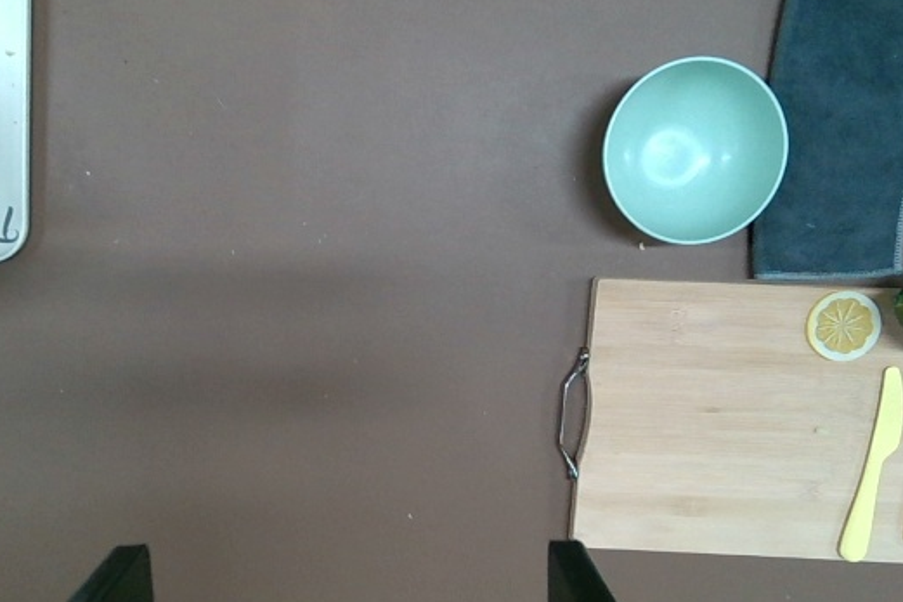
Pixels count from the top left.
- Is the breadth of the lemon slice at pixel <846, 321> smaller than 5.4 inches? (Y/N)
- Y.
- Estimate the real-world distance between the cutting board at pixel <730, 436> and the lemon slice at pixel <846, 321>. Round it. Spell it out.
- Five inches.
- What's the depth of the yellow knife at pixel <891, 401> in this frame? Round it. Spell it out.
- Twenty-two inches.
